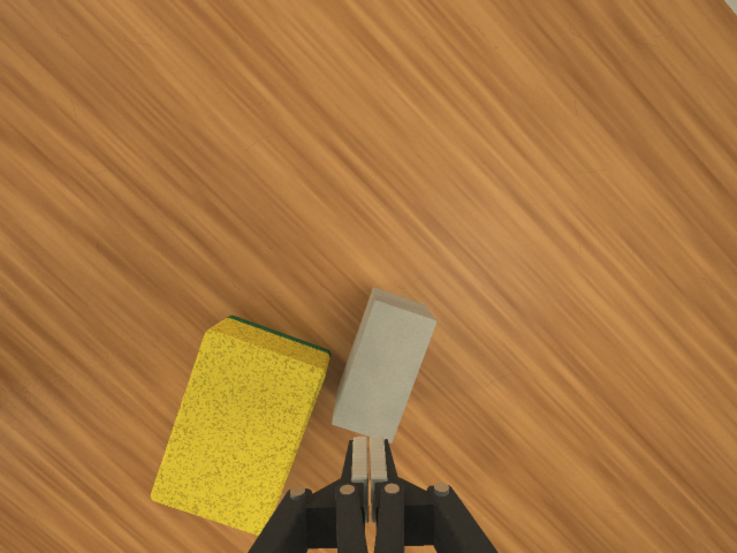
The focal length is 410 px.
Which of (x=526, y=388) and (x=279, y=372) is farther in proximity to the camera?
(x=526, y=388)

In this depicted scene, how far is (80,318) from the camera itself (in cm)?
23.6

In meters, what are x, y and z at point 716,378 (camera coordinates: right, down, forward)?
(0.207, 0.061, 0.245)

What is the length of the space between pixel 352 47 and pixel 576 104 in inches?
4.94

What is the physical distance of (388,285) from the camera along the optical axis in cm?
23.6

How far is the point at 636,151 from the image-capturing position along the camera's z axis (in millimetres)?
228

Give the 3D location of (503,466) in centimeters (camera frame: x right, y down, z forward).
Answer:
(8.2, 11.5, 25.0)

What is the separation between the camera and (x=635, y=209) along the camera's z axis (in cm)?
23.2

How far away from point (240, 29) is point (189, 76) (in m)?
0.037

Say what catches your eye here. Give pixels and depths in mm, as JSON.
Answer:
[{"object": "block", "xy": [382, 364], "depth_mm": 198}, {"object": "sponge", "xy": [240, 424], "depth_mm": 207}]

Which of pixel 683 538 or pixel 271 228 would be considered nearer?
pixel 271 228

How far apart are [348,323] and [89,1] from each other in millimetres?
219

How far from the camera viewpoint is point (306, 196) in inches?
9.03

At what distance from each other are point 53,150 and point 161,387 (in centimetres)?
14.5

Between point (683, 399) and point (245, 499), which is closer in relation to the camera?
point (245, 499)

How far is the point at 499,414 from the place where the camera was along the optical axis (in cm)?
24.6

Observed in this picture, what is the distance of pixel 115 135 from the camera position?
0.224 metres

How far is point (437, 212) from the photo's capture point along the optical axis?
0.231 m
